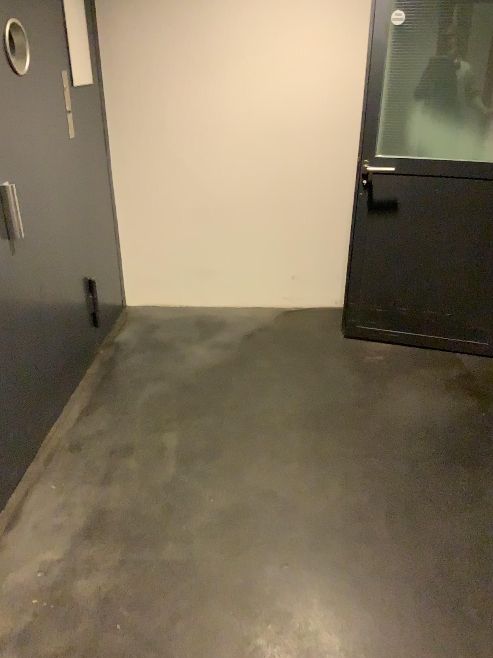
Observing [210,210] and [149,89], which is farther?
[210,210]

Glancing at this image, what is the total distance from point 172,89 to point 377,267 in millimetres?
1548

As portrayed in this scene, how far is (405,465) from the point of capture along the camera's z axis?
2.24 meters

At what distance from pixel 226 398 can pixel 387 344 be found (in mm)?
1061

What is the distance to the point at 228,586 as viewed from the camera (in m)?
1.74

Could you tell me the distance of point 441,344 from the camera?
10.2ft

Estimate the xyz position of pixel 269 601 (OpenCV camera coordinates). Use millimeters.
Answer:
(74, 858, 1684)

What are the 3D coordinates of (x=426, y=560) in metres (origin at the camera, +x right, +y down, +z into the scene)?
(0.60, 0.79, 1.81)

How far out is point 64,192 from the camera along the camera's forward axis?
2555 millimetres

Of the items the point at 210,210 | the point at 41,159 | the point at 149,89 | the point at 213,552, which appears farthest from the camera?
the point at 210,210

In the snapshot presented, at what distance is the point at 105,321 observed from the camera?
329cm

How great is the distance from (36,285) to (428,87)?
2.02m

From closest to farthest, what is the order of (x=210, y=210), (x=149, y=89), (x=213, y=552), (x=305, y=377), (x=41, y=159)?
(x=213, y=552) → (x=41, y=159) → (x=305, y=377) → (x=149, y=89) → (x=210, y=210)

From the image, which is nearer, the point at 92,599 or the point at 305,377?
the point at 92,599

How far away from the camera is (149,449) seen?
2.35m

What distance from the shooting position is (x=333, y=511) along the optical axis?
201cm

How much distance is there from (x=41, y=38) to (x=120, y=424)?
169cm

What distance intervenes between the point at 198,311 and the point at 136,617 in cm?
224

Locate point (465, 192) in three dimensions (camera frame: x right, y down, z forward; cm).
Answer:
(110, -65, 274)

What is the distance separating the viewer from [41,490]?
83.3 inches

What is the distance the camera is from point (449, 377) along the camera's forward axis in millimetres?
2842

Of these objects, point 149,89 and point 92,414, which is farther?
point 149,89

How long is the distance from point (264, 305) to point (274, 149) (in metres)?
1.02
